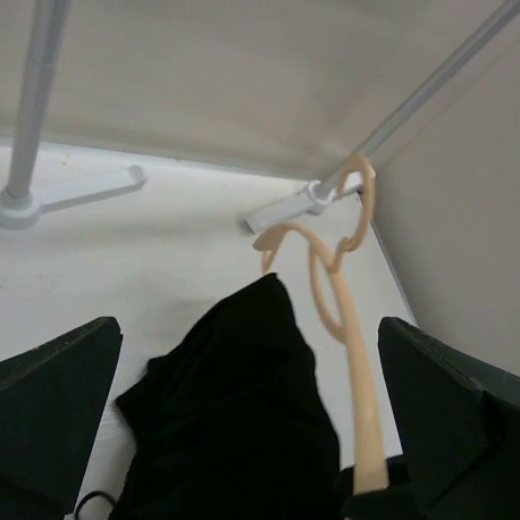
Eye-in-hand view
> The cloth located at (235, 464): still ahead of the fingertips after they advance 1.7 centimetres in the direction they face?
yes
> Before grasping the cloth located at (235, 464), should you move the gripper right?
no
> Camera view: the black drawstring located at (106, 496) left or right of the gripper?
left
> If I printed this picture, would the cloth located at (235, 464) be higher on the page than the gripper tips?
no
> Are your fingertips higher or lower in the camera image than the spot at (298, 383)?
higher
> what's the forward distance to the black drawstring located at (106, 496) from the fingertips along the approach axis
30 millimetres
